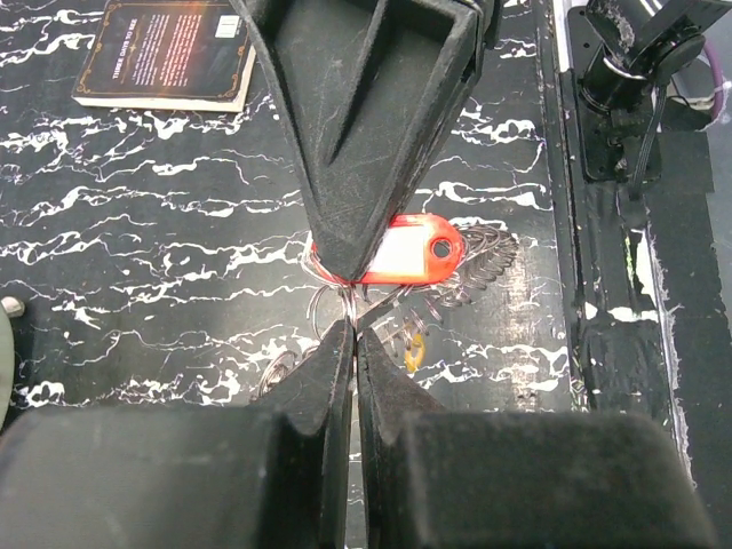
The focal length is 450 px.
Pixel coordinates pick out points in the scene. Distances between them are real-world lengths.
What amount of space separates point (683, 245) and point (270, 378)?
1.331 ft

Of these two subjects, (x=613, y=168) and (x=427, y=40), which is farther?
(x=613, y=168)

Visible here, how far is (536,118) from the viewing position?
0.458 m

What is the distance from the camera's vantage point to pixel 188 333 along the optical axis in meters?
0.454

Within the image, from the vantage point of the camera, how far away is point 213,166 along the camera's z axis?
0.495 metres

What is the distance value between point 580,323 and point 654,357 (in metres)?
0.068

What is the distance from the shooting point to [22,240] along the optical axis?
507 mm

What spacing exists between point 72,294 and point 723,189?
665 mm

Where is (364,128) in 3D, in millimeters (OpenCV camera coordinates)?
(2, -44, 132)

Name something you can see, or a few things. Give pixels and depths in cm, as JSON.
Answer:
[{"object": "dark book", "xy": [166, 57], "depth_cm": 52.6}, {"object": "yellow key", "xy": [414, 352], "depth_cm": 41.9}, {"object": "red key", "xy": [406, 249], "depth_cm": 14.1}]

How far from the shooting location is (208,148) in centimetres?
50.1

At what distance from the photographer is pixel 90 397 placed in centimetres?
45.3

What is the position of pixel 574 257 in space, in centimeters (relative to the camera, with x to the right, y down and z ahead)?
(20.6, -1.9, 42.3)

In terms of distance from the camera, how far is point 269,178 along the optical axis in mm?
482

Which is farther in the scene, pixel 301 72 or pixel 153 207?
pixel 153 207

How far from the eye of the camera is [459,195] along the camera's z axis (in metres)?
0.450

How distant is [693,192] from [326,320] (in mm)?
370

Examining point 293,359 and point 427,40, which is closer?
point 427,40
